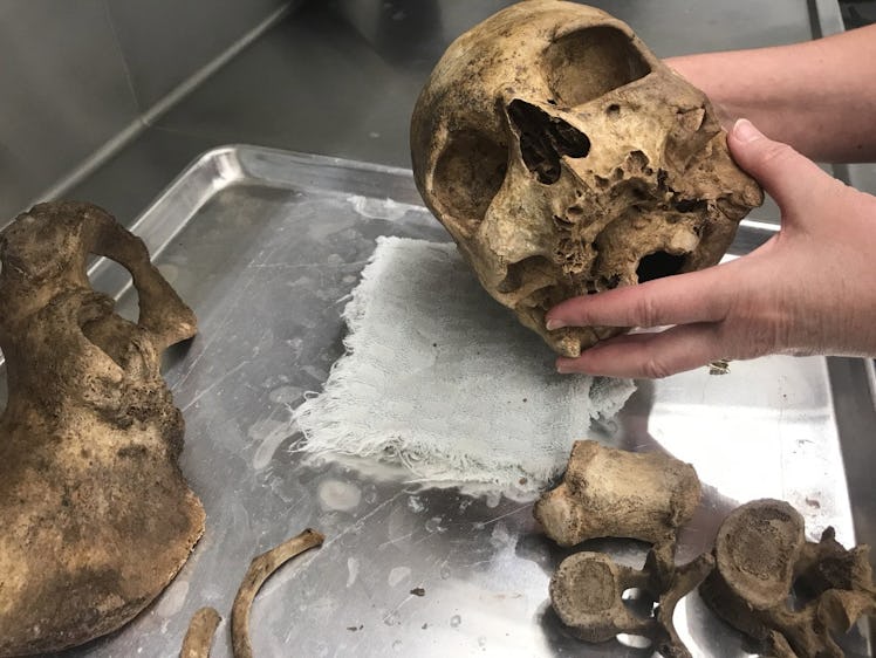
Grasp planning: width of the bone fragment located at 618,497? ~3.3 centimetres
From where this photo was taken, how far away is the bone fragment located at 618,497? ~45.1 centimetres
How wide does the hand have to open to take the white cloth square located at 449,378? ~10.8 centimetres
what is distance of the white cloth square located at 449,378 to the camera ~51.3 centimetres
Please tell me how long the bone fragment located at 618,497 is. ~6.1 centimetres
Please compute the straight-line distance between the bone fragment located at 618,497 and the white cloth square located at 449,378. ~9.7 centimetres
